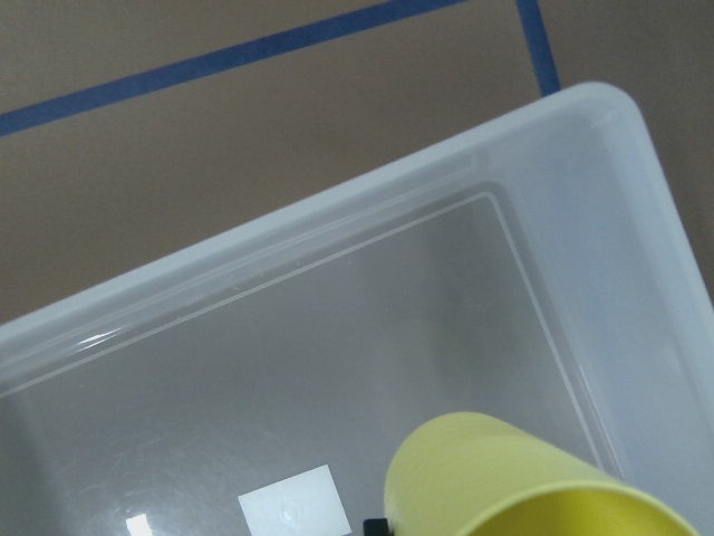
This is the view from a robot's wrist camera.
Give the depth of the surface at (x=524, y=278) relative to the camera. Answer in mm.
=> Around 245 millimeters.
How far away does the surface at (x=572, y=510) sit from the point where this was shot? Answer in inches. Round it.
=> The depth is 7 inches.
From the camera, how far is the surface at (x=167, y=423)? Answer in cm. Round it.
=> Estimated at 24 centimeters.
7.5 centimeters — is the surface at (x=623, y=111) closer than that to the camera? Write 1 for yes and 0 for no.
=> 0
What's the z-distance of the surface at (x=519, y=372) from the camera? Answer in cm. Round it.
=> 25 centimeters.
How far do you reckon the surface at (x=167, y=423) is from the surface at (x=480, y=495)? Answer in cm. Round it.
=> Around 17 centimeters, point to point.
